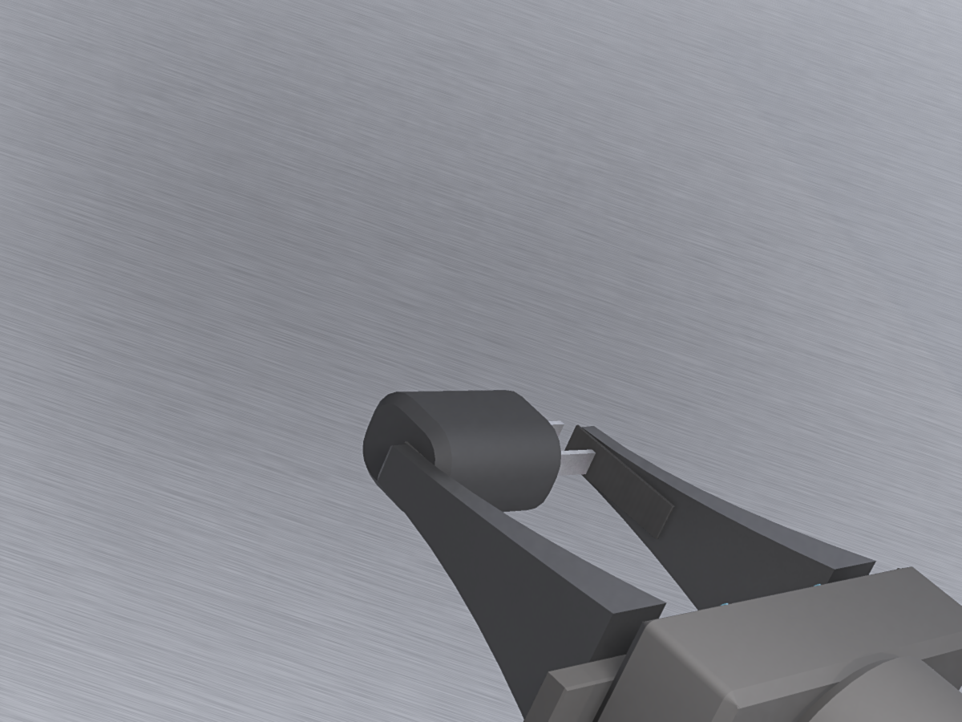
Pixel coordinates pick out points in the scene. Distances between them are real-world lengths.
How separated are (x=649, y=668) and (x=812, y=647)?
3.8 cm

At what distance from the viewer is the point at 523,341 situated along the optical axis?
123.2cm

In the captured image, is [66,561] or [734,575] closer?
[734,575]

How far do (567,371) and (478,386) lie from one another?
2.51 inches

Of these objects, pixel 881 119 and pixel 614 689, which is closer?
pixel 614 689

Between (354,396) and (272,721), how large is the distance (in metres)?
0.251

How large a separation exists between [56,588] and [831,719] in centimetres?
59.9

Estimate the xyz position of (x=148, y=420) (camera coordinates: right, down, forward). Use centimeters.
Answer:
(-16.7, 3.0, 107.5)

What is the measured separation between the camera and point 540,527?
1098mm

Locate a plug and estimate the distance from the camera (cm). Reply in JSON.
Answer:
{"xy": [476, 443], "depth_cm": 48.7}

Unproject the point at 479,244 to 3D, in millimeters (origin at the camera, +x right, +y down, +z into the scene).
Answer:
(-1, -71, 1303)

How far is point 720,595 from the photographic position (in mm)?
503

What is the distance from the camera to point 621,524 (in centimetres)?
112.1

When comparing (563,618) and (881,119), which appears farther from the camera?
(881,119)

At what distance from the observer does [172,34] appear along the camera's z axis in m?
1.401

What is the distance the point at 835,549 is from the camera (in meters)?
0.495

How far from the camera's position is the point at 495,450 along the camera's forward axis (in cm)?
49.1

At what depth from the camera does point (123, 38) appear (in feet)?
4.518
